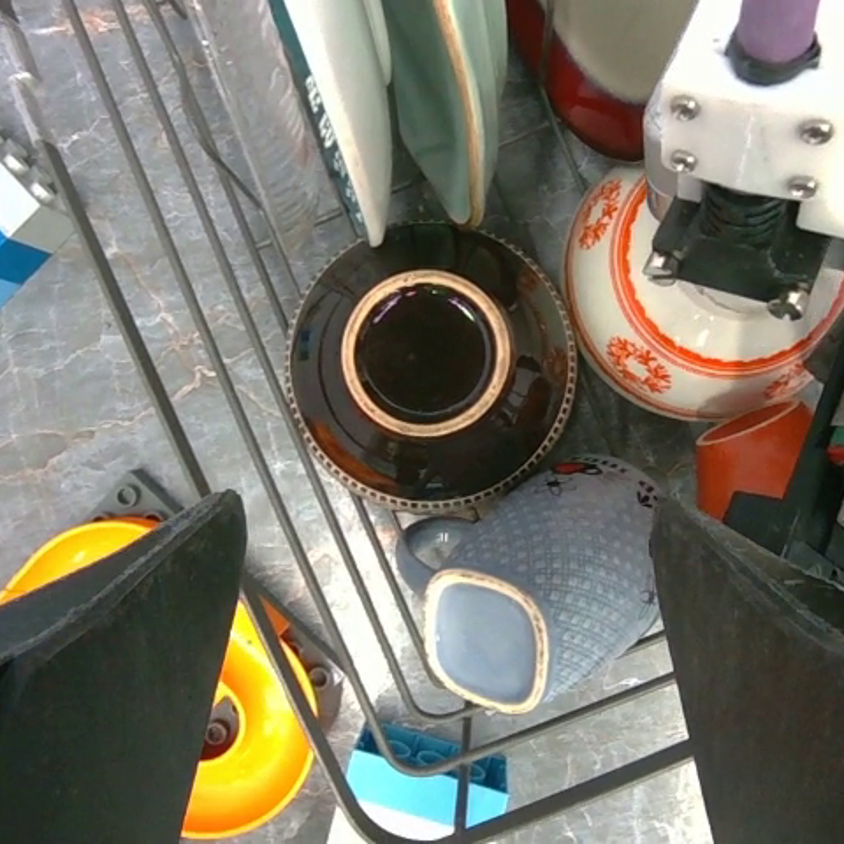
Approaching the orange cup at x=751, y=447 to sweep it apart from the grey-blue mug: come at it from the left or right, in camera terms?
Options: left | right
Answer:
left
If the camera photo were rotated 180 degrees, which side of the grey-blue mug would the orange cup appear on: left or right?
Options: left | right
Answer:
left
